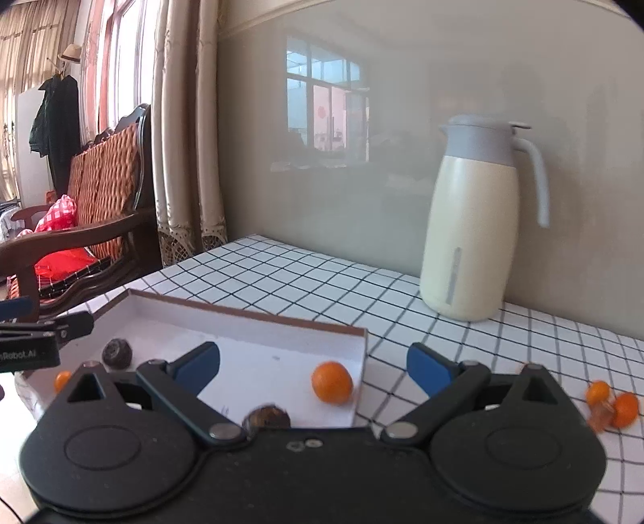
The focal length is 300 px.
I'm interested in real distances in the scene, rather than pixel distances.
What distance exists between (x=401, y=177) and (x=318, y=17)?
384mm

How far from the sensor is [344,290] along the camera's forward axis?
1.555 ft

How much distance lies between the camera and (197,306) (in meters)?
0.349

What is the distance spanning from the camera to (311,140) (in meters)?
0.563

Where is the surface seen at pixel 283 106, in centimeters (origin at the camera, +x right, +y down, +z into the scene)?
(-7.1, -36.2, 57.1)

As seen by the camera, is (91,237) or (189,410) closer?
(189,410)

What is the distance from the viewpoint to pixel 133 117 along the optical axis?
83.8 centimetres

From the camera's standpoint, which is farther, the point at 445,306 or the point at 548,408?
the point at 445,306

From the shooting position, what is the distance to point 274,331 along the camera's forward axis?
329 mm

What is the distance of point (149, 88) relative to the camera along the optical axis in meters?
1.070

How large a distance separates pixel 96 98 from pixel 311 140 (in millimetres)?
1813

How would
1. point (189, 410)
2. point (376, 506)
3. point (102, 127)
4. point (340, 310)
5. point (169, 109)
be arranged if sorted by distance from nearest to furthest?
point (376, 506) → point (189, 410) → point (340, 310) → point (169, 109) → point (102, 127)

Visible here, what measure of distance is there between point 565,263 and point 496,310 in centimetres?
15.0

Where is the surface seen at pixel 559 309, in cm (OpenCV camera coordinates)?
(40.8, 5.9, 37.9)

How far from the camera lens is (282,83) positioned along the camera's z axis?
553 millimetres

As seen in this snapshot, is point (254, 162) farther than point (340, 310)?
Yes

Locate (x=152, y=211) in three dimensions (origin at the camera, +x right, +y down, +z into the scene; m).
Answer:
(-0.472, -0.182, 0.760)

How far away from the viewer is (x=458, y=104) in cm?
38.1

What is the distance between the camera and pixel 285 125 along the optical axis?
58.6cm

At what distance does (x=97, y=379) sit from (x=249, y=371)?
0.813ft

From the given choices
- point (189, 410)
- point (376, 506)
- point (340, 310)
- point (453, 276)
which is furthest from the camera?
point (340, 310)

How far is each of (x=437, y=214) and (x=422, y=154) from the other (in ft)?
0.460

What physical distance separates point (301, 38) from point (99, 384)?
67.4 cm
